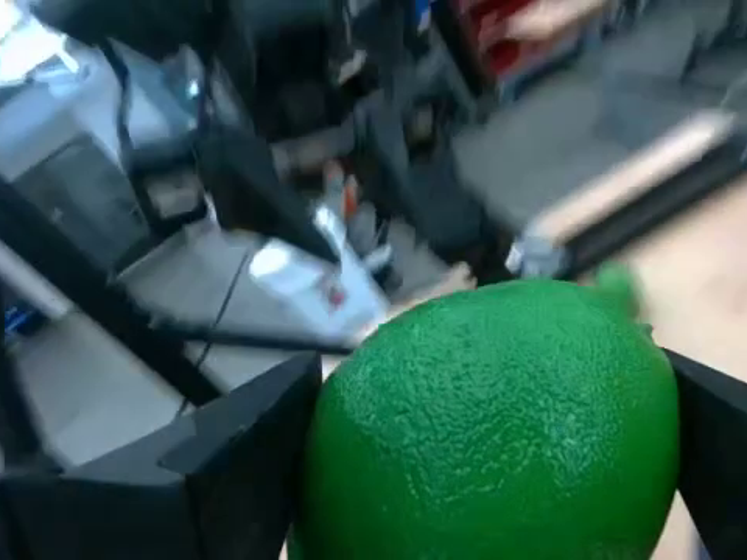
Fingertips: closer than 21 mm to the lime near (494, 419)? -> no
